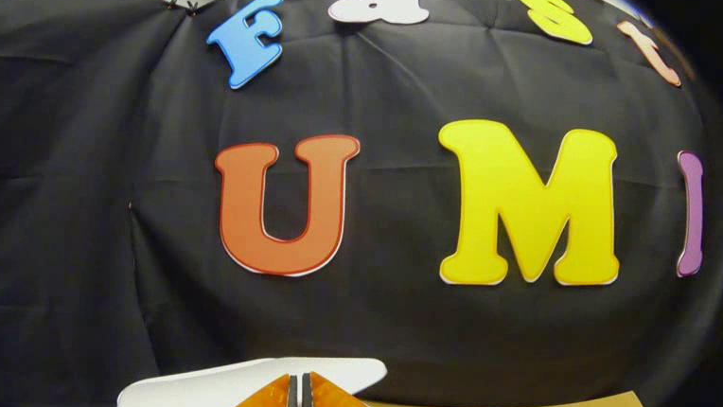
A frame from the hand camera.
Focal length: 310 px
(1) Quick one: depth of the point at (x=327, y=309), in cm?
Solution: 51 cm
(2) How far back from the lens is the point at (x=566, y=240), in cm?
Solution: 42 cm
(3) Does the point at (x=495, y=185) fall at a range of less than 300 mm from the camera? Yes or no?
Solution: No
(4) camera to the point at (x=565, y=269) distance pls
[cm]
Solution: 42 cm
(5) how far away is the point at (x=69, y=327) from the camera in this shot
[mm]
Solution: 415 mm
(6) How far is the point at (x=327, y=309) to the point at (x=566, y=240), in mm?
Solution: 446 mm
